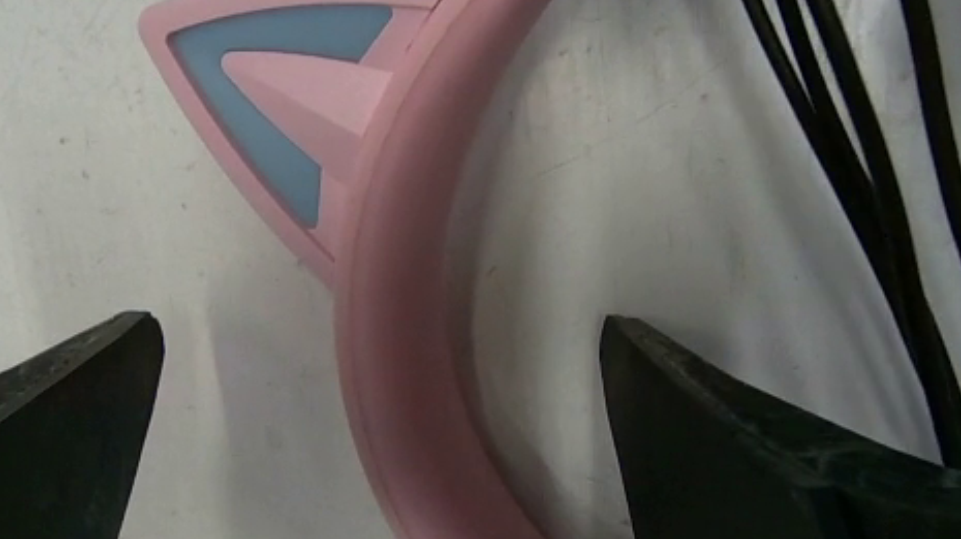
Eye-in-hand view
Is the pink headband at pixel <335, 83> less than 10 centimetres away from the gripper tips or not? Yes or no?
Yes.
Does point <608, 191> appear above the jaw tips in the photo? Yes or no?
Yes.
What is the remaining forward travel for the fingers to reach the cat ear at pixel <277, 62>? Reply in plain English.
1.9 centimetres forward.
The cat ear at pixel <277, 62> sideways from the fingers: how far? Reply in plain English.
Roughly 1.4 centimetres to the left for the cat ear at pixel <277, 62>.
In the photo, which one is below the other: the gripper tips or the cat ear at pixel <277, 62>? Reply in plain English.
The gripper tips appear below the cat ear at pixel <277, 62> in the photo.
